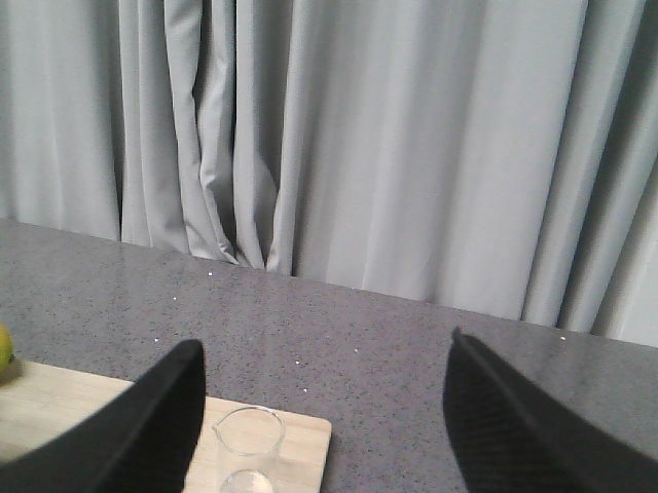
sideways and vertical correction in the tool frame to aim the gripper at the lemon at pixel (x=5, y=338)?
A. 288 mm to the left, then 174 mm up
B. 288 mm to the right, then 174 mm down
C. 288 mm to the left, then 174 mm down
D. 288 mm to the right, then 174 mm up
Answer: C.
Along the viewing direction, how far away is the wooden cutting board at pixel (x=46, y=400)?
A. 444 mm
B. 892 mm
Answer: A.
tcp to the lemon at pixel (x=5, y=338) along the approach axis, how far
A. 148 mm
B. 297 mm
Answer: B.
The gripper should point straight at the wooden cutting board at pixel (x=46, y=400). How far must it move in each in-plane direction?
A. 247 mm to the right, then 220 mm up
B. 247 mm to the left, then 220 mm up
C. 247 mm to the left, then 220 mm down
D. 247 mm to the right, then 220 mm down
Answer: C.
